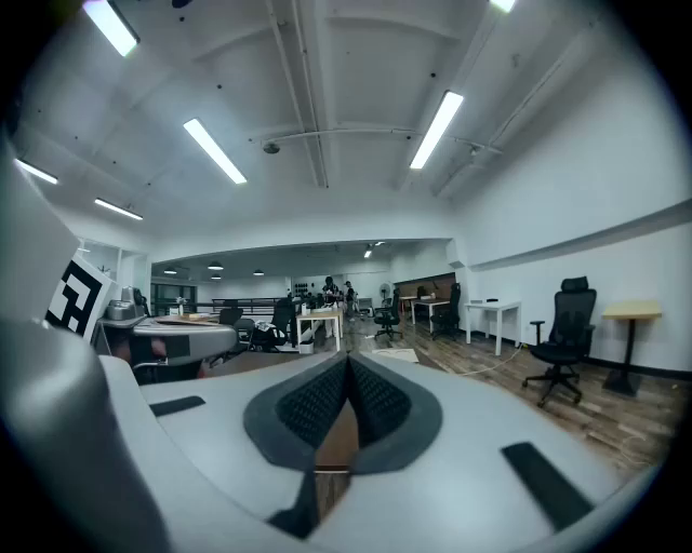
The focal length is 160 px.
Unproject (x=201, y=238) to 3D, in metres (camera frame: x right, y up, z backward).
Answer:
(-3.372, 0.815, -2.948)

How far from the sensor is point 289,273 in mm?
4998

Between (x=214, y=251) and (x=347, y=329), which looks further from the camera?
(x=347, y=329)

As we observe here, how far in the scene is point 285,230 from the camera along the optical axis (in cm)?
297.2

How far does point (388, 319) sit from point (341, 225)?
2208mm

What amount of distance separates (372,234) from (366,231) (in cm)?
13.5

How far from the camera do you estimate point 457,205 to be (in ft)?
9.405

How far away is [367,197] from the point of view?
3.062m

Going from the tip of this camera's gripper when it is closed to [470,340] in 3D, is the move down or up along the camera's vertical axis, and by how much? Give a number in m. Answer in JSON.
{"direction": "down", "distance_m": 1.193}

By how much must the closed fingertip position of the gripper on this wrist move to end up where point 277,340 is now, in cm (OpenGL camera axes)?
(-114.6, -103.1, -229.6)

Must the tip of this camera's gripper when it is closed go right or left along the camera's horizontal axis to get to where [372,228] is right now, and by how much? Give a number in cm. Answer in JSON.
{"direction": "right", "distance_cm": 45.0}

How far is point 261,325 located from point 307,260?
2951 mm

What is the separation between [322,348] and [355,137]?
12.122 ft

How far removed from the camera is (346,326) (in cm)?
491.1

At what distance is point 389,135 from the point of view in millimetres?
1949

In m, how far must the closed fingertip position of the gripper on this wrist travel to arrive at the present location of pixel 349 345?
3.379

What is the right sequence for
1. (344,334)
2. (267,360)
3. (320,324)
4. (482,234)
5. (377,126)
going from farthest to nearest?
(320,324), (344,334), (482,234), (377,126), (267,360)

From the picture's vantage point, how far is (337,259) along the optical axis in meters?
5.165

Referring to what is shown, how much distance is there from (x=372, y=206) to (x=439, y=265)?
2346 millimetres

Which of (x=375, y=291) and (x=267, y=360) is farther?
(x=375, y=291)

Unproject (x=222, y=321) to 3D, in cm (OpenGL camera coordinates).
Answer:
(-229.0, -86.3, -245.8)

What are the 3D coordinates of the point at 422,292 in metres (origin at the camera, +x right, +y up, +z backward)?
(2.298, -0.581, -4.857)

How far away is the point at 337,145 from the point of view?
214.0cm

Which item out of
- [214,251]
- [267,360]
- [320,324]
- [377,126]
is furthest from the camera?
[320,324]

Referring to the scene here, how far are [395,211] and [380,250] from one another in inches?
89.21

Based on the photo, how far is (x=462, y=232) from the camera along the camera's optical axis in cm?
287.8
